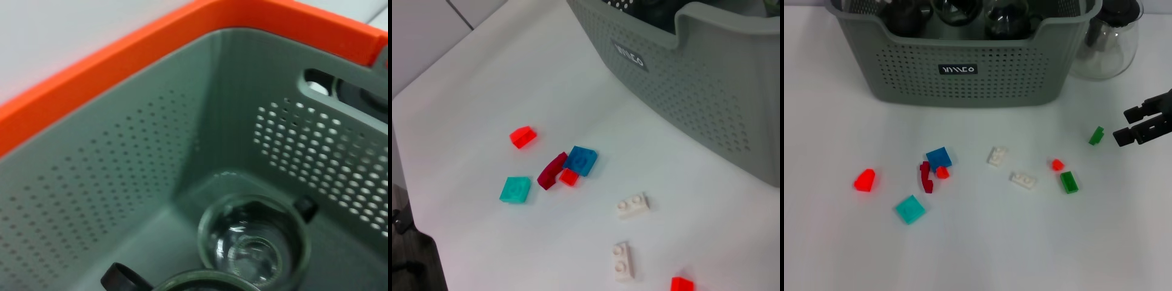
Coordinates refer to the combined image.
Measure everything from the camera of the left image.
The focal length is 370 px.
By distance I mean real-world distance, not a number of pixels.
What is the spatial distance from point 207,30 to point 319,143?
0.414 ft

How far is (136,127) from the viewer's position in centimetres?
26.8

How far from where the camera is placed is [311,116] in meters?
0.288

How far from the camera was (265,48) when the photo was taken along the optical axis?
0.889 feet

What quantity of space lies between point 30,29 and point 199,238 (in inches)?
6.47

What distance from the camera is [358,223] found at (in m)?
0.322

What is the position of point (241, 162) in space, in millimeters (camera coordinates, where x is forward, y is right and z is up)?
(375, 52, -15)

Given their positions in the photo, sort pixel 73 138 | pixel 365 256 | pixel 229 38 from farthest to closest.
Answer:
1. pixel 365 256
2. pixel 229 38
3. pixel 73 138

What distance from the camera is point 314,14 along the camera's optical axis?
0.780 feet

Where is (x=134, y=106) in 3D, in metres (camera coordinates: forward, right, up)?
(0.255, -0.038, 0.029)

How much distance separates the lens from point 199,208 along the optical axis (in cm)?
36.3

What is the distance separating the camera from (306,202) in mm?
269

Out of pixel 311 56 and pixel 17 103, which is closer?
pixel 17 103

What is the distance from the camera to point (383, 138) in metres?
0.259

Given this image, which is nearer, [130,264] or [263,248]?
[263,248]

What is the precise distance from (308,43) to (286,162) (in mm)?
121

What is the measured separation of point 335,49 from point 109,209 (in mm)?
204
